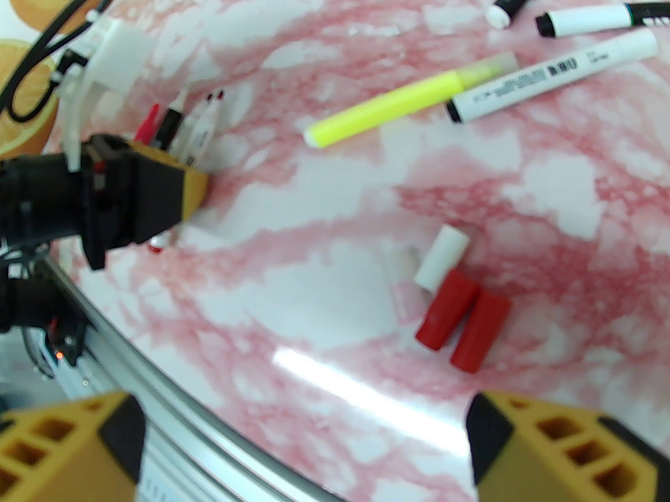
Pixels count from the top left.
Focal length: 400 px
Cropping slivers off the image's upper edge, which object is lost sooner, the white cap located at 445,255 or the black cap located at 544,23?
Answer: The black cap.
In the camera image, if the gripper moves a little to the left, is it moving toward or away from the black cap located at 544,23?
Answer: Away from.
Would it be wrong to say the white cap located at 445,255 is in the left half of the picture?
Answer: Yes.
